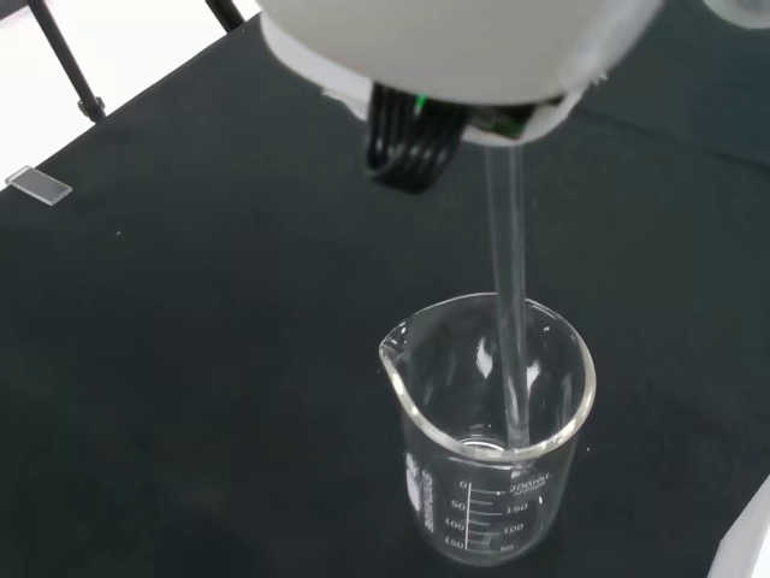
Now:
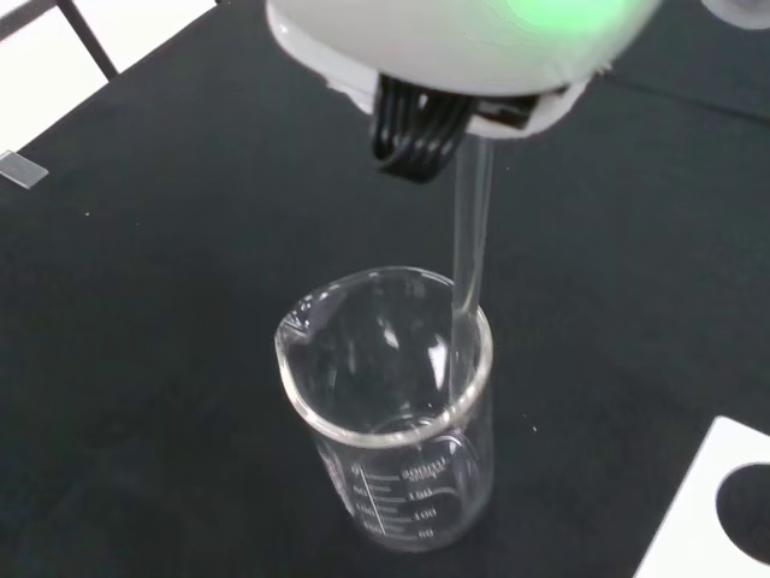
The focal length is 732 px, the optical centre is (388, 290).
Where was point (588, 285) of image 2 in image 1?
[623, 315]
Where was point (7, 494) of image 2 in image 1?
[62, 515]
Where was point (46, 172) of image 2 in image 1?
[69, 190]
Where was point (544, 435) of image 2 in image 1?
[598, 455]
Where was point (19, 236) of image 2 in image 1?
[46, 254]
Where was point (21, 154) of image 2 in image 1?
[40, 170]
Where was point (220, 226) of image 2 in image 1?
[257, 250]
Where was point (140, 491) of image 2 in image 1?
[203, 511]
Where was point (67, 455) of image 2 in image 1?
[123, 475]
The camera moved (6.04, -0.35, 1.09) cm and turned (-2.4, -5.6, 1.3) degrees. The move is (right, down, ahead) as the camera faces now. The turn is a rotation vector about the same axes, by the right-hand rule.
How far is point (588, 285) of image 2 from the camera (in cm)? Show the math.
Match in image 1: (623, 315)
Lens distortion: small
Corrected for the turn = (623, 315) rotated by (2.4, 5.6, -1.3) degrees = (705, 278)
Disparity in x = 705 - 588 = 117 px
Pixels from centre = 705 - 388 = 317 px
Depth = (focal length * move right - pixels from centre * move ahead) / disparity = (732 * 6.04 - 317 * 1.09) / 117 = (4421.28 - 345.53) / 117 = 4075.75 / 117 = 34.8 cm
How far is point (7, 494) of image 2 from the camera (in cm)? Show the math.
Match in image 1: (62, 515)
Lens distortion: small
Corrected for the turn = (62, 515) rotated by (2.4, 5.6, -1.3) degrees = (152, 480)
Disparity in x = 152 - 7 = 145 px
Pixels from centre = 152 - 388 = -236 px
Depth = (focal length * move right - pixels from centre * move ahead) / disparity = (732 * 6.04 - (-236) * 1.09) / 145 = (4421.28 - (-257.24)) / 145 = 4678.52 / 145 = 32.3 cm
